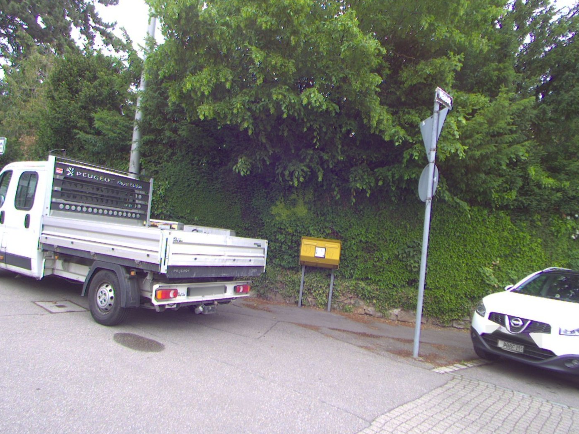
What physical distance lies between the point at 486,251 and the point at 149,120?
814 centimetres

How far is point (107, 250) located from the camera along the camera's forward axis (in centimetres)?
533

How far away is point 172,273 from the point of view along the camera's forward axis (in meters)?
4.93

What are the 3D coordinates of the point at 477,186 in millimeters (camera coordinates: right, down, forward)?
(3878, -595, 8605)

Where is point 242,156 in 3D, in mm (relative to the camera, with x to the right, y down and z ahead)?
(-982, -1218, 8639)

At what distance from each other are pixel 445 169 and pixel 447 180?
42 centimetres

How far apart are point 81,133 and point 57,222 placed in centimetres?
535

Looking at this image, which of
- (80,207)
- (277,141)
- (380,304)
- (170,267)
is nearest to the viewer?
(170,267)

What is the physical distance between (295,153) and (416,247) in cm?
323

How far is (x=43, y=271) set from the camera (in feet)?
21.2

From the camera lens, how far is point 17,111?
1316 centimetres

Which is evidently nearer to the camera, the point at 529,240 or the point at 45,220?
the point at 45,220

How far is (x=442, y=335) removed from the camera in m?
8.27

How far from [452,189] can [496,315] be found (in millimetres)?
3449

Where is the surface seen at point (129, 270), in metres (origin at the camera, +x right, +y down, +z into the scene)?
(-2.09, 0.68, 5.30)

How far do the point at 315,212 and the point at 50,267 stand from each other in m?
5.17

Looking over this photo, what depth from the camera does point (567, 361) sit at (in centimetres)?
526

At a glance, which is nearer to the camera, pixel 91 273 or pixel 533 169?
pixel 91 273

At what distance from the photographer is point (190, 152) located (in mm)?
9650

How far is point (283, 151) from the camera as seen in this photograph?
27.5ft

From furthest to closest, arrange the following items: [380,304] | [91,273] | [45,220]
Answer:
[380,304]
[45,220]
[91,273]

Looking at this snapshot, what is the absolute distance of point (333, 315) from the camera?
8656mm
